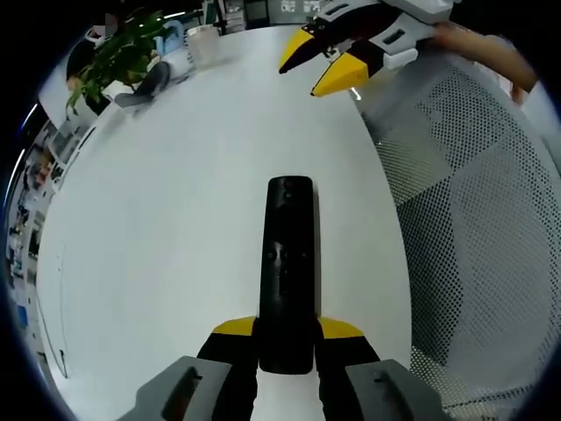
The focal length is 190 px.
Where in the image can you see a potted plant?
(123, 57)

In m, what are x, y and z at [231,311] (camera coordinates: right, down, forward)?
(-0.047, 0.066, 0.131)

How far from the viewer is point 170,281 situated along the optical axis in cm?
13.9

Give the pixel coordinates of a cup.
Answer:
(203, 44)

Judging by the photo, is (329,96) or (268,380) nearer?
(268,380)

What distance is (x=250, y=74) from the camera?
272mm

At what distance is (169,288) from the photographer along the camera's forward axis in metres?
0.137

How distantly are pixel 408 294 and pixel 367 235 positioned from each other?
0.213 feet

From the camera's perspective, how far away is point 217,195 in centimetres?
16.8

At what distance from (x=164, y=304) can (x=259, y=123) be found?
22.9cm

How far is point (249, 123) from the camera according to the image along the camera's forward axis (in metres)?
0.206

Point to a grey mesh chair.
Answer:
(473, 219)

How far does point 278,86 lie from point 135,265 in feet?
1.077

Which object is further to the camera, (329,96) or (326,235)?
(329,96)

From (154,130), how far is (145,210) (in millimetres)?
176

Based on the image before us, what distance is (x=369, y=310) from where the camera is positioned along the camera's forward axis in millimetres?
127

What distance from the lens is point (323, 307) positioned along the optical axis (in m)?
0.130

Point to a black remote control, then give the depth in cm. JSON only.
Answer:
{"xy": [289, 254], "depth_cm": 12.2}

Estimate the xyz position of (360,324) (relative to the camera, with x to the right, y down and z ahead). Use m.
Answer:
(0.055, 0.075, 0.124)

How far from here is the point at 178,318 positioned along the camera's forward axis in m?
0.127

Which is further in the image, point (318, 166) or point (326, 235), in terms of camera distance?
point (318, 166)

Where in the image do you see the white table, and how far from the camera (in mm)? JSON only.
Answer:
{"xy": [175, 228], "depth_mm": 158}
